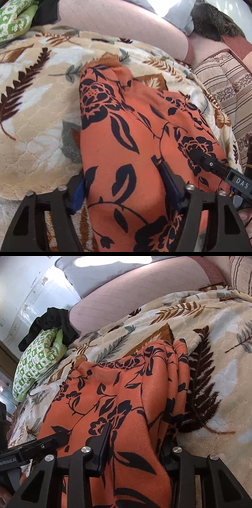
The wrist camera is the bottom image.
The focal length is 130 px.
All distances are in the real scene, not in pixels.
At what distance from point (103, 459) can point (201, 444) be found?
10.2cm

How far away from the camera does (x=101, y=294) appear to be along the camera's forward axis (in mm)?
435

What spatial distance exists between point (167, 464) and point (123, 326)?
16.10 inches

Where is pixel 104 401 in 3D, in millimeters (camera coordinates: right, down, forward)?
(-29, 26, 166)

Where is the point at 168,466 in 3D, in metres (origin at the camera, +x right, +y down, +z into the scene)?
(0.027, 0.053, 0.063)

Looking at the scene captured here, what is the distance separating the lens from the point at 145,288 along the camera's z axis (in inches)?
14.66

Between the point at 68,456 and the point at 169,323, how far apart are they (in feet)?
1.056

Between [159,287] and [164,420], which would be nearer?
[164,420]

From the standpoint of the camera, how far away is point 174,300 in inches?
13.77

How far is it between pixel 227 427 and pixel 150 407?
95 mm

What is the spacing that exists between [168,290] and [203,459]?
49.8 cm

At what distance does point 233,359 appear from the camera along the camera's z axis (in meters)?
0.135

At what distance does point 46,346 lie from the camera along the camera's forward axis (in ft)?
1.590

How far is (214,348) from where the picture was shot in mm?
169

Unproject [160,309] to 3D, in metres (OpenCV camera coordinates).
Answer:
(0.111, -0.238, 0.351)

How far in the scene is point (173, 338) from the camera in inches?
9.61

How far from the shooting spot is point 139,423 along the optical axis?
8.2cm

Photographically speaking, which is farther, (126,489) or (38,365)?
(38,365)

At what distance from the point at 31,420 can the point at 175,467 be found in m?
0.523

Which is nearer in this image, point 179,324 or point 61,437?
point 61,437

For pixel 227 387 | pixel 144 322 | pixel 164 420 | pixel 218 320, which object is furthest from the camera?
pixel 144 322

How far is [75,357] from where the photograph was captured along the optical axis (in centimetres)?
50.5

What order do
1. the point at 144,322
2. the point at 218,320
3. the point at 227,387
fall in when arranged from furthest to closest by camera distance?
the point at 144,322, the point at 218,320, the point at 227,387
